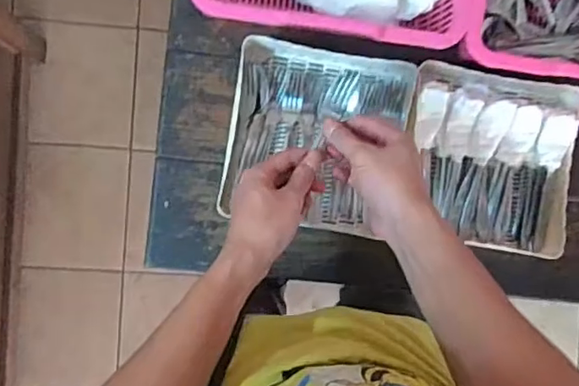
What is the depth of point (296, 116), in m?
0.660
